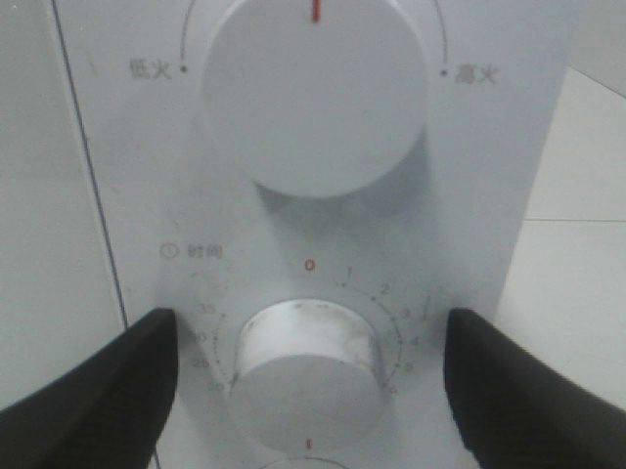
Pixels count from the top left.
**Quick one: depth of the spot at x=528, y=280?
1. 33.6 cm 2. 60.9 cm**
1.

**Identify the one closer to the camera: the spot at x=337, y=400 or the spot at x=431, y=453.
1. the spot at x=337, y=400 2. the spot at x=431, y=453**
1.

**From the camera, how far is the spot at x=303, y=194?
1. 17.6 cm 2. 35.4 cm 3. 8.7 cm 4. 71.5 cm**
3.

